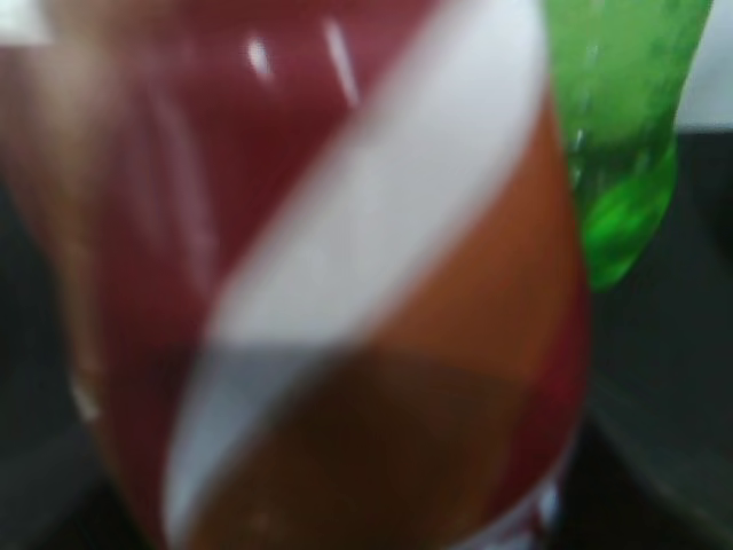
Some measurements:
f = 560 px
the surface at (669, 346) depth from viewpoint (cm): 19.1
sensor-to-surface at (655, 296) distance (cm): 21.0
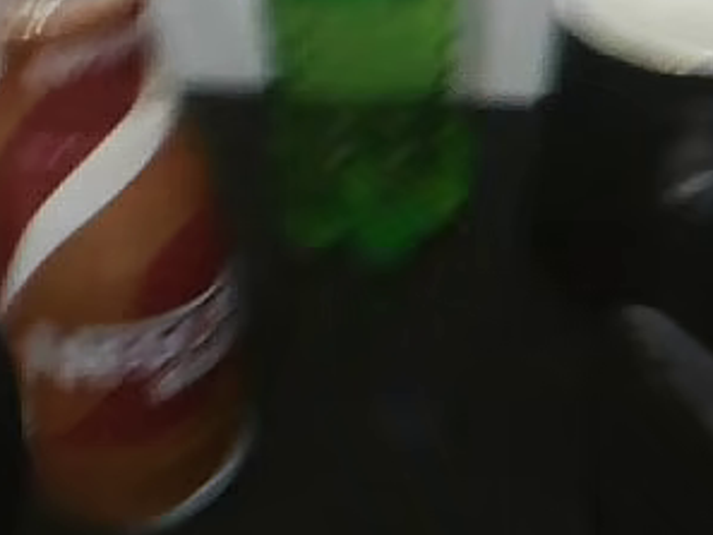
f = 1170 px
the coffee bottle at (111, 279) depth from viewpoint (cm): 27.8
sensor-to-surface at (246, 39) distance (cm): 54.3
